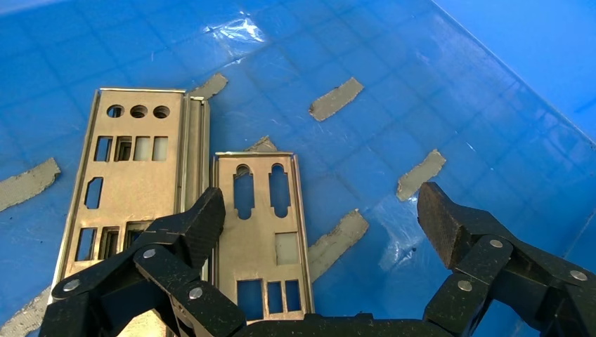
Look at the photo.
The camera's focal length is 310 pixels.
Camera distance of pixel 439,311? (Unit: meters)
Estimated at 0.075 meters.

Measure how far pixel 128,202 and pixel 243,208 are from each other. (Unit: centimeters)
5.9 centimeters

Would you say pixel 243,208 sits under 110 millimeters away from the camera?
No

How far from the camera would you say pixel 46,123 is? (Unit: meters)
0.183 meters or so.

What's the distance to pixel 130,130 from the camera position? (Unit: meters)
About 0.169 meters from the camera.

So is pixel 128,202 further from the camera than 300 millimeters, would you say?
No

